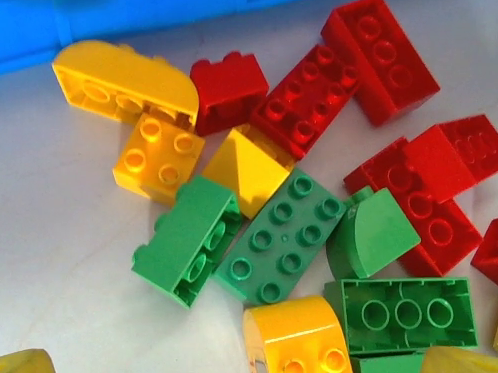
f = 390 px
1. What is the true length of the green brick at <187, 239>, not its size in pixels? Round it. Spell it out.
Five centimetres
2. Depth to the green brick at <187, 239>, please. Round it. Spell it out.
Fifteen centimetres
